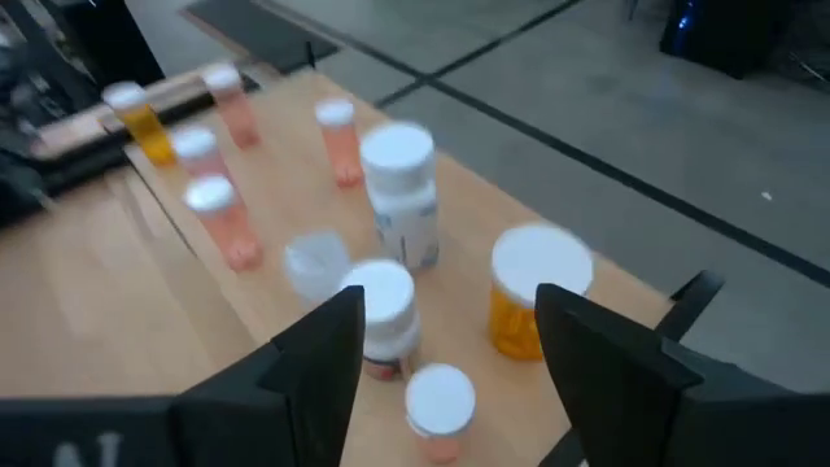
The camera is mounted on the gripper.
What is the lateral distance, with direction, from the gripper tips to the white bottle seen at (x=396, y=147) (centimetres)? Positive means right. -1.9
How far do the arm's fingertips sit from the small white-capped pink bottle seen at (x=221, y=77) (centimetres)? 34.2
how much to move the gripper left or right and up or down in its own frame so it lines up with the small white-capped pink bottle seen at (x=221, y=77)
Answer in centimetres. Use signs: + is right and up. [-17.6, +5.4]
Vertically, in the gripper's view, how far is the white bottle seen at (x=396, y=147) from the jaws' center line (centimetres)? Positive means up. +2.0
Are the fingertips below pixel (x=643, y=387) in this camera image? No
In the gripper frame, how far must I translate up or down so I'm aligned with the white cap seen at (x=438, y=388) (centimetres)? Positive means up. -6.9
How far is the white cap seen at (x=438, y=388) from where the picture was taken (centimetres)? 17.9
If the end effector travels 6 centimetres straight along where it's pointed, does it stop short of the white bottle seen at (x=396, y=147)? Yes
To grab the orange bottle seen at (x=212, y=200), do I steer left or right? left
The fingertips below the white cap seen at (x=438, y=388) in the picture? No
